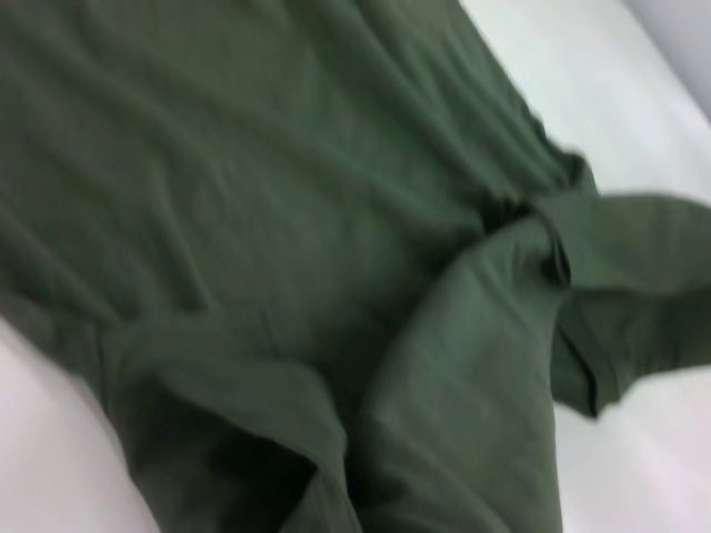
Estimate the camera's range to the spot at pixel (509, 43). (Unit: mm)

The depth is 572 mm.

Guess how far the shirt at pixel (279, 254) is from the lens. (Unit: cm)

It's roughly 31.9 cm from the lens.

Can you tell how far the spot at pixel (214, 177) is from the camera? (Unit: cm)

Close to 31.8 cm.

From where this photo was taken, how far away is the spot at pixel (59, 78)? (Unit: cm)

Its depth is about 29.7 cm.

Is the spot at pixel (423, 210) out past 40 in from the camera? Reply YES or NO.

NO.

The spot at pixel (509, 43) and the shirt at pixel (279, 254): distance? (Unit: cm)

Close to 35.4 cm.

